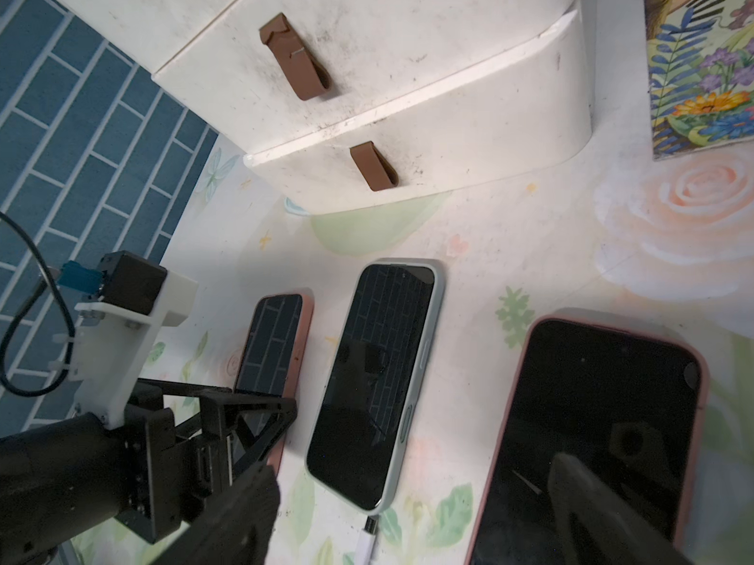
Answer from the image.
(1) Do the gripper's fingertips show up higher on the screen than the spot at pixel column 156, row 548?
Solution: Yes.
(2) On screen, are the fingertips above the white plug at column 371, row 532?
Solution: Yes.
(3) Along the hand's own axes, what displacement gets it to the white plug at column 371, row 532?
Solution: 0.021 m left, 0.120 m down and 0.049 m forward, relative to the hand.
